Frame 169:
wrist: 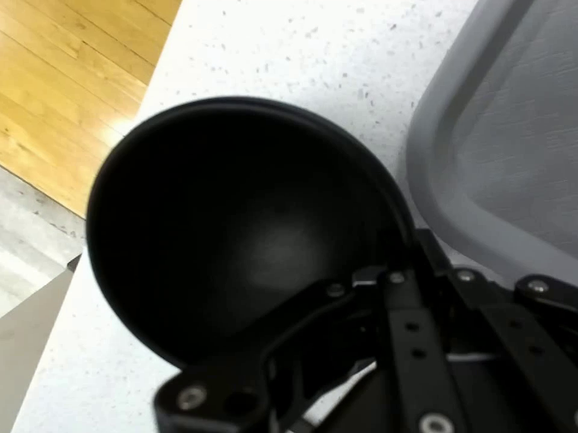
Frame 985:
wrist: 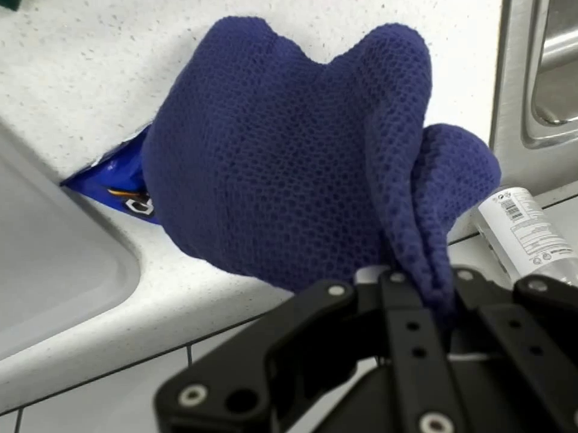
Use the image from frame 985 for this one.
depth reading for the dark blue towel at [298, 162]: 17.3 cm
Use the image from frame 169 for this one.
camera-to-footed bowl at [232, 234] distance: 20.8 cm
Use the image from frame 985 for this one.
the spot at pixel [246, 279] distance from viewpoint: 49.2 cm
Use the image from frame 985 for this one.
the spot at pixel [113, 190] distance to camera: 32.5 cm
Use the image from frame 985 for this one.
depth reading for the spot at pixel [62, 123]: 33.1 cm
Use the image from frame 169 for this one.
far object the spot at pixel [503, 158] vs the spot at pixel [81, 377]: The spot at pixel [81, 377]
